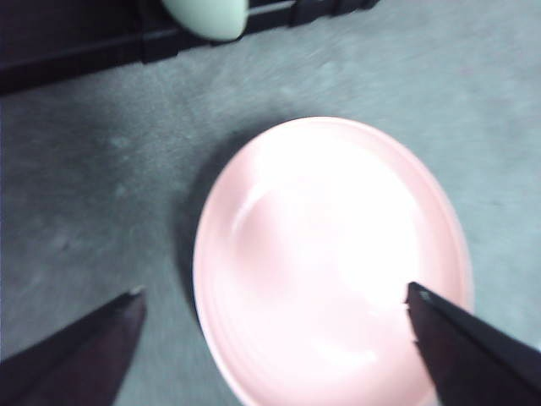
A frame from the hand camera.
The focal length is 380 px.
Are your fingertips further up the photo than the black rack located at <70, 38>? No.
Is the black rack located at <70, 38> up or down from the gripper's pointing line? Shift up.
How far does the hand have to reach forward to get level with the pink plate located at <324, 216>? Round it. That'd be 15 cm.
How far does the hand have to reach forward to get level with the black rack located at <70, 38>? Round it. That'd be 15 cm.
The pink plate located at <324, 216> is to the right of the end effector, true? Yes.
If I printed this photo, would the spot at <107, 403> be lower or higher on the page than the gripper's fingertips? The spot at <107, 403> is lower in the photo.
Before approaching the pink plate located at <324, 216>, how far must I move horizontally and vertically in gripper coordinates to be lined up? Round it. It's 3 cm right and 3 cm down.
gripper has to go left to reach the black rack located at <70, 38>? Yes.
